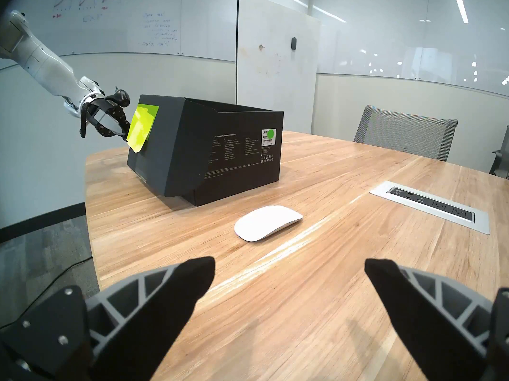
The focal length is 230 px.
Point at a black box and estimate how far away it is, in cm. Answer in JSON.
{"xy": [206, 152], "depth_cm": 36.9}
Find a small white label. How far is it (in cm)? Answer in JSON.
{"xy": [267, 132], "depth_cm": 46.6}
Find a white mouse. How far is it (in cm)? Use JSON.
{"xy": [269, 219], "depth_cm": 34.1}
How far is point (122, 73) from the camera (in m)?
1.62
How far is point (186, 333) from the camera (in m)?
0.19
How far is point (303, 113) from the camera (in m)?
2.79
